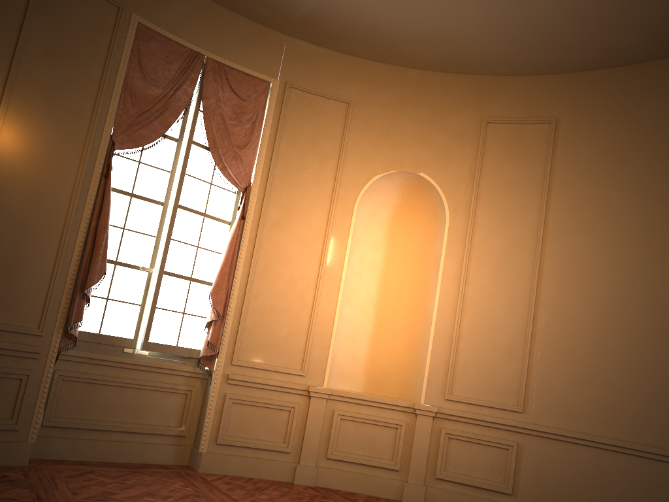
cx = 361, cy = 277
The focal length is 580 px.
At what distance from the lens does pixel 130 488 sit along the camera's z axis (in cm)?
421

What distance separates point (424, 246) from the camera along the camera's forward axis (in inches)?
239

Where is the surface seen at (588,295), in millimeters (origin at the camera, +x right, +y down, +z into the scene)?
(2011, 153, 5117)

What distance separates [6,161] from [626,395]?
512cm

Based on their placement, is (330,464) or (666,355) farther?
(330,464)

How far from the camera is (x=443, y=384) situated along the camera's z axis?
214 inches

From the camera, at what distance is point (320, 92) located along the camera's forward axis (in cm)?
584

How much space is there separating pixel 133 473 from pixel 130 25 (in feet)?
12.3

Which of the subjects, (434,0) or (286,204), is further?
(286,204)

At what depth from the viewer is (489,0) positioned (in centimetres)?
481

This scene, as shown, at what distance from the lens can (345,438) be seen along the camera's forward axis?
17.9 feet

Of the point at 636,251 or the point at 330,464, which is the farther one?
the point at 330,464

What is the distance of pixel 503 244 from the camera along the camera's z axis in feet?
18.2

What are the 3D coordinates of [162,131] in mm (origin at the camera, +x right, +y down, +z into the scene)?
(-1761, -1292, 5128)

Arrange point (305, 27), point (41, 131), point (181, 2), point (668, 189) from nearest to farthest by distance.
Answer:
point (41, 131), point (668, 189), point (181, 2), point (305, 27)

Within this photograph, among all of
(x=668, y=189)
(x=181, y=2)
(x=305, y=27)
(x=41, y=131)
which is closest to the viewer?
(x=41, y=131)

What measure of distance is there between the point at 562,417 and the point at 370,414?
1720 millimetres

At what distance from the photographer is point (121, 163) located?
512 centimetres

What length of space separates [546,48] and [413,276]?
250 centimetres

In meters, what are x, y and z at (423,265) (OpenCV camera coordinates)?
(0.64, -0.13, 6.03)

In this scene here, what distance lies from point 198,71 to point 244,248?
1672 mm

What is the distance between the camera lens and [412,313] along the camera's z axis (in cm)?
599

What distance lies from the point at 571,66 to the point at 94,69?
14.1 ft
